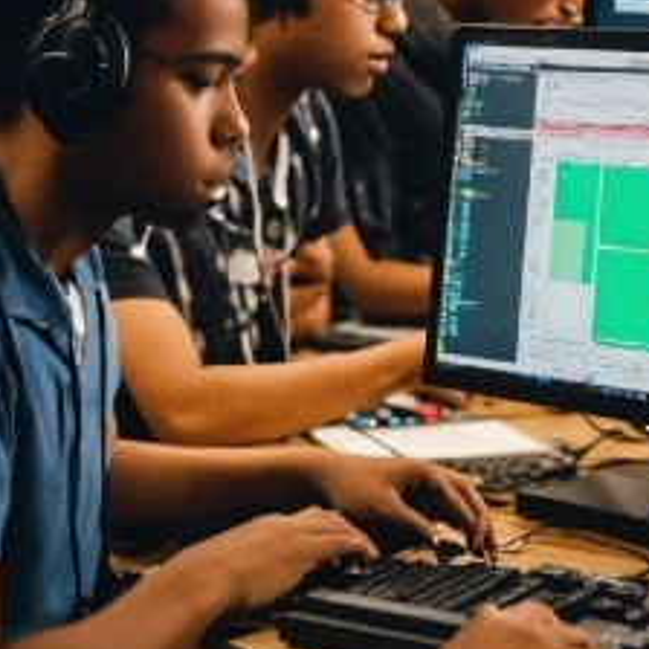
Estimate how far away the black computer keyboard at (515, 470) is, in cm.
196.3
